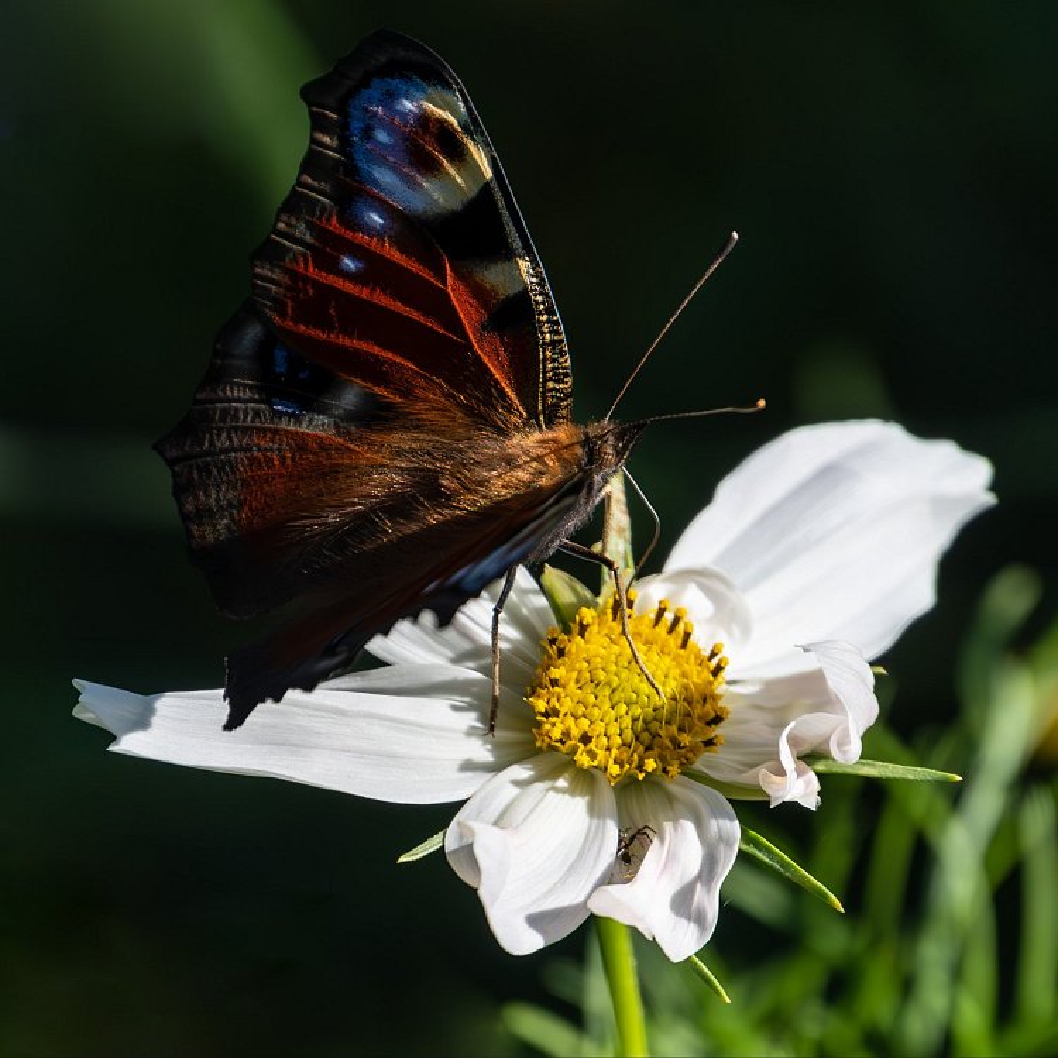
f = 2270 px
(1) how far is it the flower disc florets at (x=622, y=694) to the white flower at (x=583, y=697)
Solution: 0.3 cm
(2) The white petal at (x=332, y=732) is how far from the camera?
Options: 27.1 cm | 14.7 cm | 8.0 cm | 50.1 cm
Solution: 14.7 cm
